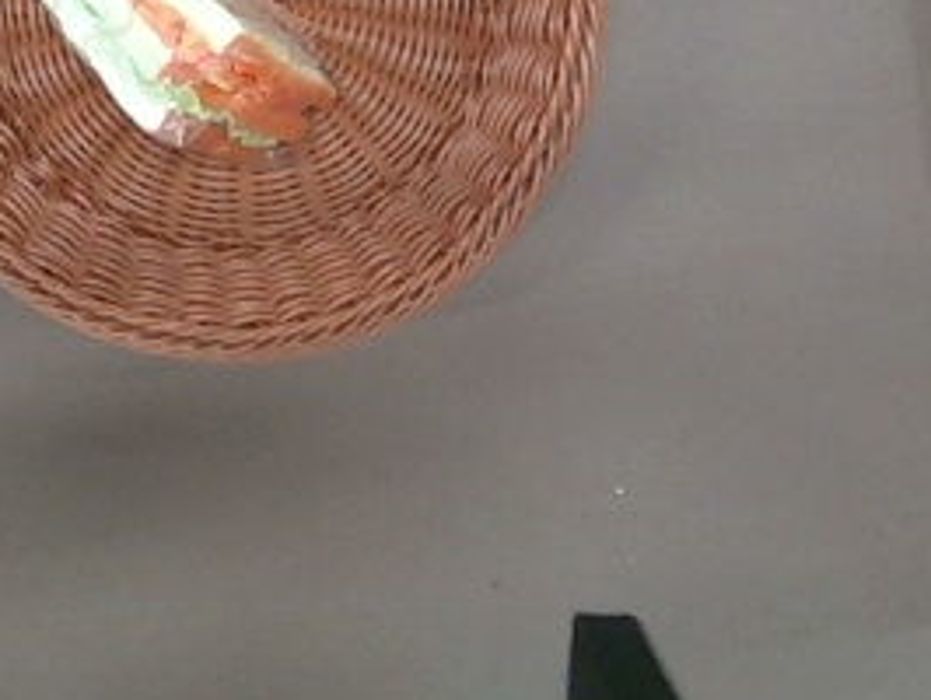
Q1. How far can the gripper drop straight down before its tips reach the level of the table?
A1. The drop is 43.6 cm.

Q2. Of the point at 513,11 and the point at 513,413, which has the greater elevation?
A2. The point at 513,11 is higher.

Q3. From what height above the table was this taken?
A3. The camera is at 58.4 cm.

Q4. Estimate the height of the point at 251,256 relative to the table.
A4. Its height is 2.0 cm.

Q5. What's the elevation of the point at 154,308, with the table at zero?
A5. It's 4.8 cm up.

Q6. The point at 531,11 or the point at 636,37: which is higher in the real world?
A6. The point at 531,11 is higher.

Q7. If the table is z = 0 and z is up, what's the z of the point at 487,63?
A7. It's 1.9 cm up.

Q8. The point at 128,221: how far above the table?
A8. It's 1.8 cm up.

